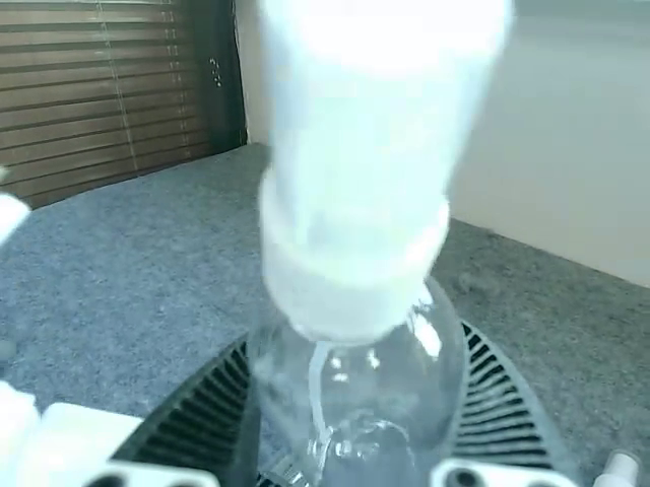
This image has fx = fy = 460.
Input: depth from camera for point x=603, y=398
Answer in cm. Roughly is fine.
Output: 33 cm
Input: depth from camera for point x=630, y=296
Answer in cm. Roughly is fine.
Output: 42 cm
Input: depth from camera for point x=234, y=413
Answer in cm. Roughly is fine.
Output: 9 cm
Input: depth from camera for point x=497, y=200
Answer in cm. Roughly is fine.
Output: 52 cm
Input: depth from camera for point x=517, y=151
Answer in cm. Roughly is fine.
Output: 48 cm
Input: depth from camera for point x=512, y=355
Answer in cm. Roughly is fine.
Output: 36 cm
